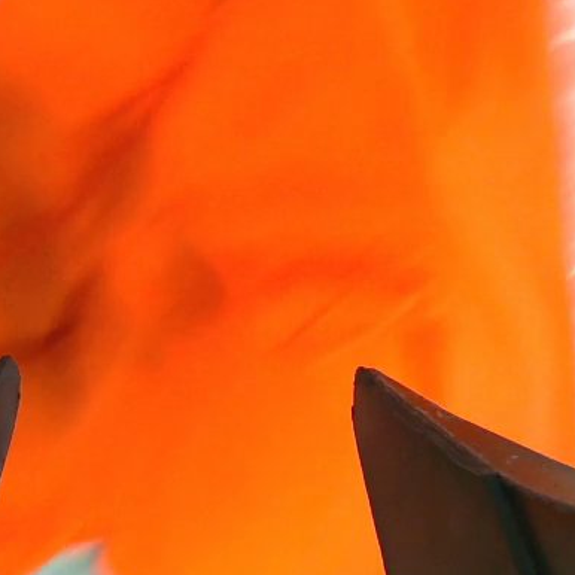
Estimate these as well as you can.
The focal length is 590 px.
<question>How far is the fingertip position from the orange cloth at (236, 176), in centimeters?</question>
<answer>It's 11 cm.</answer>
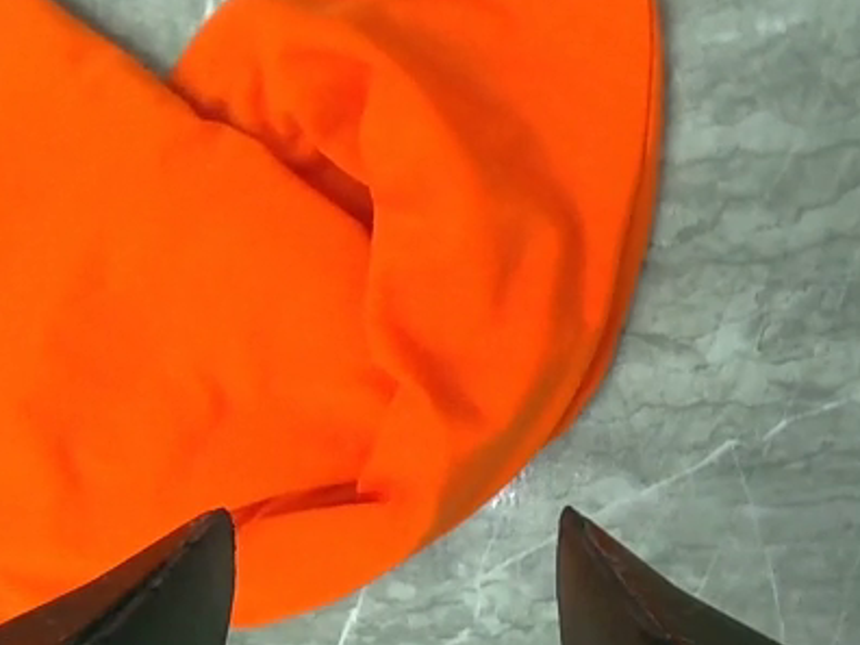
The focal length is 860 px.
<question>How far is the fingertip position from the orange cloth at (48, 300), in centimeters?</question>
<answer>It's 19 cm.</answer>
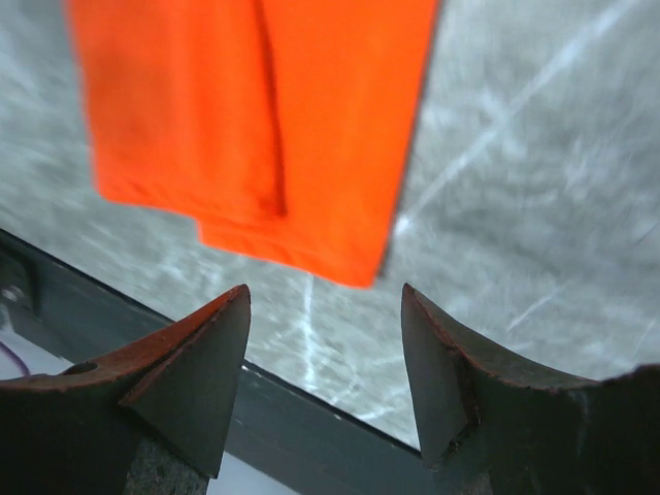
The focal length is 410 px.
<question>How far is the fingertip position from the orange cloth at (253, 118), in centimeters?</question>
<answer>It's 10 cm.</answer>
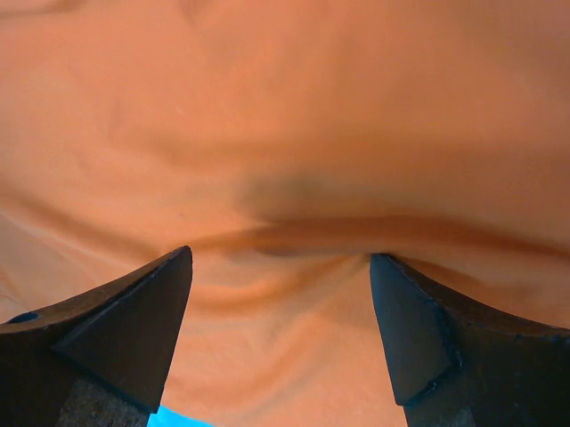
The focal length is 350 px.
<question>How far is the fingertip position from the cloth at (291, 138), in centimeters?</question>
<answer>It's 5 cm.</answer>
